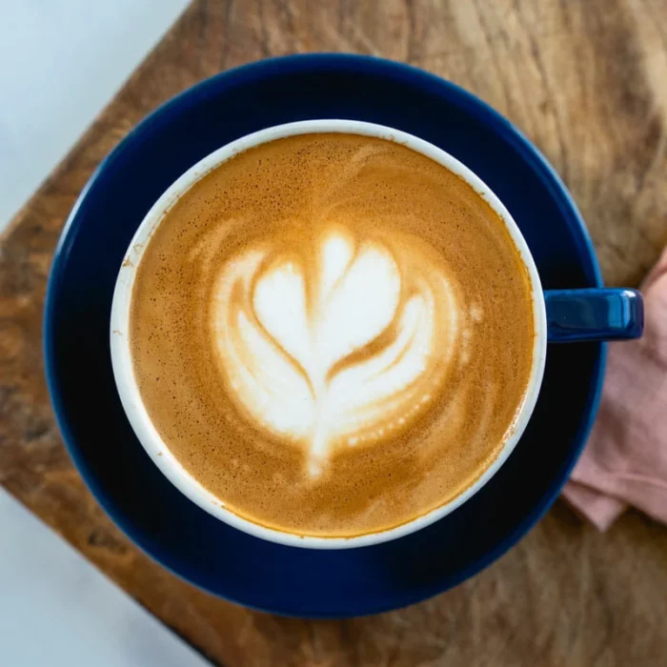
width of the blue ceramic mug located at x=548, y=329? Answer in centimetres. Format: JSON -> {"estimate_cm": 10.4}
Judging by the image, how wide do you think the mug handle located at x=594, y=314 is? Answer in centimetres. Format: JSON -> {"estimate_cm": 1.3}
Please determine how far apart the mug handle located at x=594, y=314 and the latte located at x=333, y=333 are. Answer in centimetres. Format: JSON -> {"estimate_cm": 6.4}
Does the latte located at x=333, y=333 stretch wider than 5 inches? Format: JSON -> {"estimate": false}
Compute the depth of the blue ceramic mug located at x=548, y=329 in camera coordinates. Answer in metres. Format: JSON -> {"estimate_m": 0.273}
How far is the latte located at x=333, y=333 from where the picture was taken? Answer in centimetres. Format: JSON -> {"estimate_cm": 27.4}
